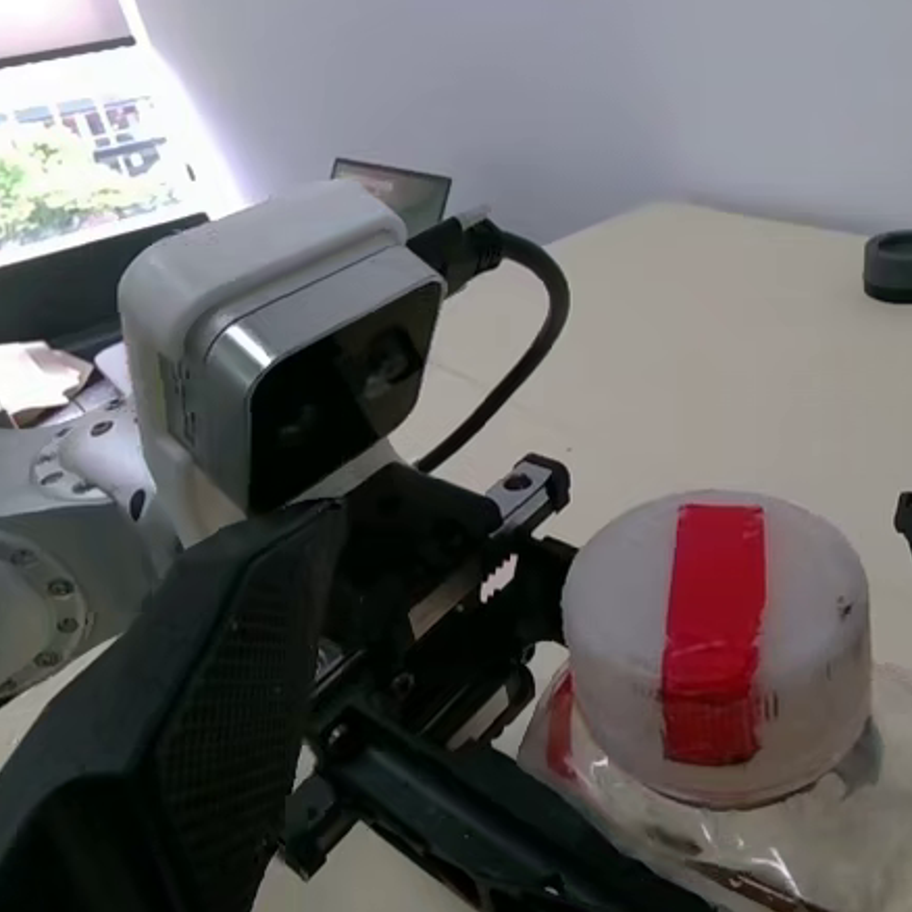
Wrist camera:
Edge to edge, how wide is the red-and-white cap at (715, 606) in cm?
Approximately 3.4 cm.
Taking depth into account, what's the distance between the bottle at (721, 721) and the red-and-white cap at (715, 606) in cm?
Straight line: 1.2 cm.
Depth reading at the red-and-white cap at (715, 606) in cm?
Roughly 9.1 cm.
